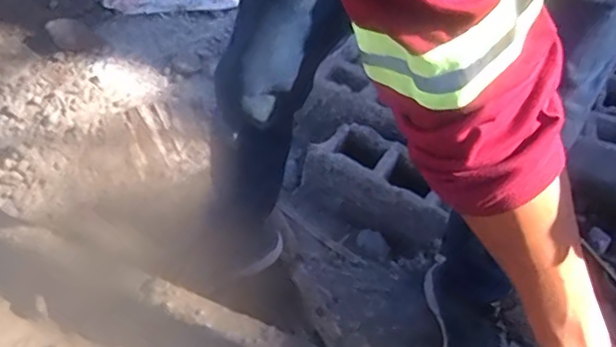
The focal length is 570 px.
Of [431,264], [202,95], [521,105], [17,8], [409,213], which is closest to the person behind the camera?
[521,105]

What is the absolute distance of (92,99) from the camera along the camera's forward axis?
1.44m

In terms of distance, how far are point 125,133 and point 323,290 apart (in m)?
0.60

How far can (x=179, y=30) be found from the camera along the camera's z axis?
1.67m

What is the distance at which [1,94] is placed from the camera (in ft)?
4.69

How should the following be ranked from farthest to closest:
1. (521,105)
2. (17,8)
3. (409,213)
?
(17,8) > (409,213) > (521,105)

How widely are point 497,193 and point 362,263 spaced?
83.0cm

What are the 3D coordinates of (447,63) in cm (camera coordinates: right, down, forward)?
(7.5, -5.9, 30.9)

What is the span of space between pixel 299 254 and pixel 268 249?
0.215 ft

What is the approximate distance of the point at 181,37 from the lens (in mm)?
1644

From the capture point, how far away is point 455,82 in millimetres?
320

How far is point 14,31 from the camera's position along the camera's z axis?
1620 mm

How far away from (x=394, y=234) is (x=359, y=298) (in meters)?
0.16

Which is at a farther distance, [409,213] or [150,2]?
[150,2]

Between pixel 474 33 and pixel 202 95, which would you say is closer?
pixel 474 33

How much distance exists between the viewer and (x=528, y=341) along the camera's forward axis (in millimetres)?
1134

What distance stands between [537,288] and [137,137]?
1.10 meters

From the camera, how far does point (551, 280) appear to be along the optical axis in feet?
1.37

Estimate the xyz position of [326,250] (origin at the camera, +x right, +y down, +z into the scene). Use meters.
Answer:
(0.039, 0.160, 1.195)

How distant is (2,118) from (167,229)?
54.2 centimetres

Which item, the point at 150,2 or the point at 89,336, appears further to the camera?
the point at 150,2

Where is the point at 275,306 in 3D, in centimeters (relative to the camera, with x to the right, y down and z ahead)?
(-6.2, 25.2, 108.8)

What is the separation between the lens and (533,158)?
0.37m
